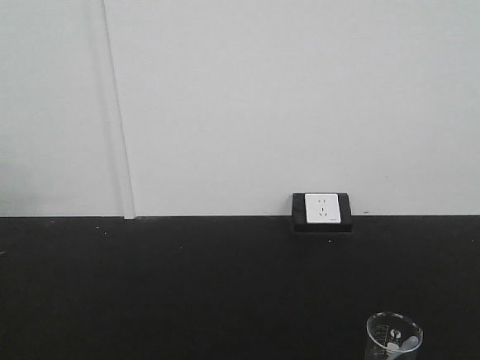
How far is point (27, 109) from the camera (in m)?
0.97
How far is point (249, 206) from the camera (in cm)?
109.6
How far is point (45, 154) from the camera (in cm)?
103.2
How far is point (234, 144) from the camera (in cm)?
102.4
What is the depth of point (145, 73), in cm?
95.0
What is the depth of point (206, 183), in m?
1.06
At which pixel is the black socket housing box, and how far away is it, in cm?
(311, 212), 102.7 cm
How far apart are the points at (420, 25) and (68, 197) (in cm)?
97.5
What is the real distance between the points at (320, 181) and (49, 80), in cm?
70.1
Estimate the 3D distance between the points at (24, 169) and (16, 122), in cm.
12.4
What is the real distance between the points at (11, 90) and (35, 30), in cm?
15.6
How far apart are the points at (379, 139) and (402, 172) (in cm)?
11.6
